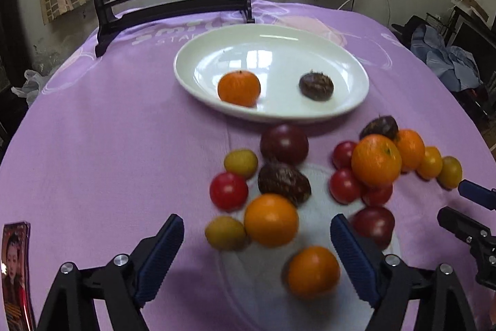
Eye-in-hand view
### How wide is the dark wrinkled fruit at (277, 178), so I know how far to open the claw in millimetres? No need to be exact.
22 mm.

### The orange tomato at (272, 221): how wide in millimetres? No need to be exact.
37 mm.

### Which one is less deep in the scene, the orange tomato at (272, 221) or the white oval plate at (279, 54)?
The orange tomato.

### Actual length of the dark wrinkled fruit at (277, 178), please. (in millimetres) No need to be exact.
40 mm.

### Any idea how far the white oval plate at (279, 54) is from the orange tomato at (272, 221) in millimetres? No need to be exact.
271 mm.

